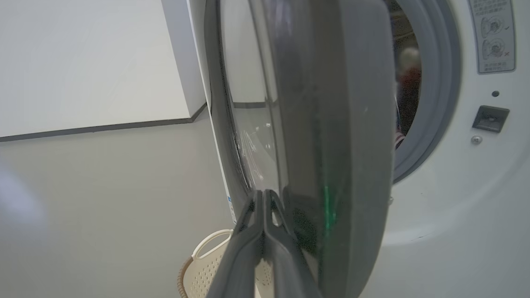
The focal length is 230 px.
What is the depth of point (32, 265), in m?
0.643
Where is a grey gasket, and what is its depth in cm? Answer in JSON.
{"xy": [442, 85], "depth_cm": 19.4}
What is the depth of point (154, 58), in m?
1.431
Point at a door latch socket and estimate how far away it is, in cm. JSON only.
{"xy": [490, 118], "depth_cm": 17.8}
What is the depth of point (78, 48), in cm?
134.8
